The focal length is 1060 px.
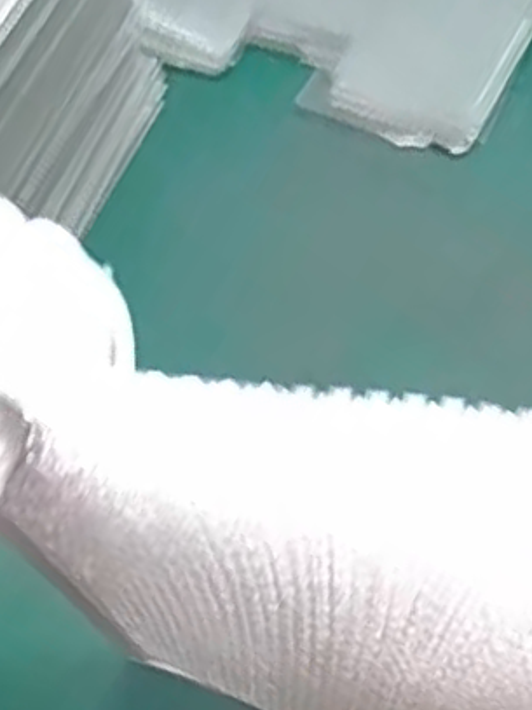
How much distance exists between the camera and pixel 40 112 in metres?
0.56

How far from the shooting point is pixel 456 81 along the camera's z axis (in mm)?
660

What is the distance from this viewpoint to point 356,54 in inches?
26.58

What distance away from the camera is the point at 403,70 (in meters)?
0.67

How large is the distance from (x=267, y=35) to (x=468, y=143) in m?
0.15

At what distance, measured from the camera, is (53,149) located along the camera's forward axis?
0.58 metres

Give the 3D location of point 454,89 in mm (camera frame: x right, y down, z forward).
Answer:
(112, -155, 657)

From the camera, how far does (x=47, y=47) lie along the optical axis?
0.55 metres

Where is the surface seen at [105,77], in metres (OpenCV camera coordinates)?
(-0.091, -0.155, 0.627)

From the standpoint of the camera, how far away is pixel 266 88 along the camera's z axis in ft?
2.26

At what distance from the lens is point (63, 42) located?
0.57 metres

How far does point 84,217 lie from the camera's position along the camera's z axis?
626mm

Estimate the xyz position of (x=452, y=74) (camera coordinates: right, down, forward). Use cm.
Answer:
(11.1, -16.5, 66.2)
